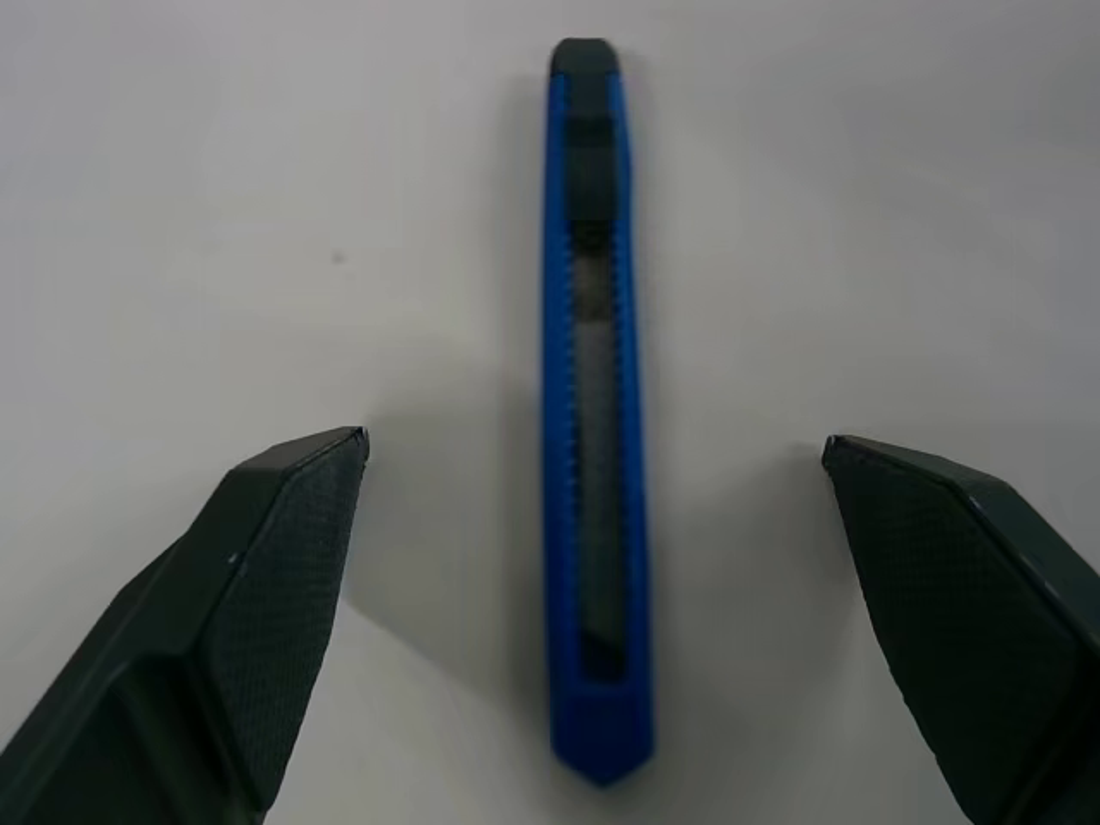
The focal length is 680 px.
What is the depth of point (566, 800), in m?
0.093
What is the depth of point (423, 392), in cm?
11.1
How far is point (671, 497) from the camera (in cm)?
10.7
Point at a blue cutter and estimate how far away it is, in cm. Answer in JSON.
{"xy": [593, 473], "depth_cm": 9.6}
